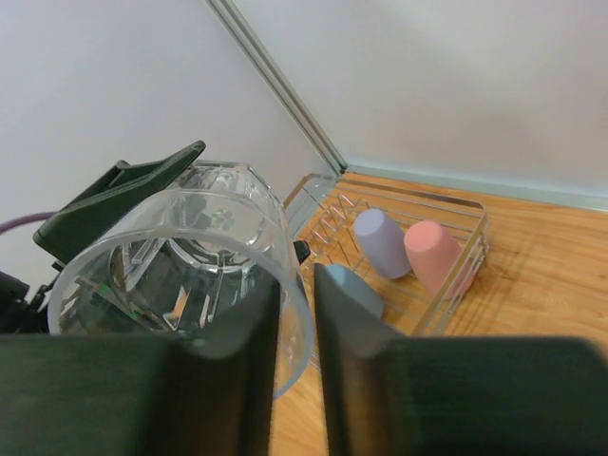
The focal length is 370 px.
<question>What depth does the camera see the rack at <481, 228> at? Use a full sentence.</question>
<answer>The distance between the lens and the rack at <481, 228> is 47.4 cm.</answer>
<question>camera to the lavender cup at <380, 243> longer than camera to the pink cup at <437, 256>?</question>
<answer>Yes.</answer>
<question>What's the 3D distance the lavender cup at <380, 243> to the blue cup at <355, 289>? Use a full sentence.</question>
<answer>Measured in 3D, the distance from the lavender cup at <380, 243> to the blue cup at <355, 289> is 7.7 cm.</answer>
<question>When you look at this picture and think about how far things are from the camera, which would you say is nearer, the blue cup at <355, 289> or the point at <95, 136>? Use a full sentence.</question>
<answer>Between the blue cup at <355, 289> and the point at <95, 136>, the one more in the foreground is the blue cup at <355, 289>.</answer>
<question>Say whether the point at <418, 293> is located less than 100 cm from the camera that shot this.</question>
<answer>Yes.</answer>
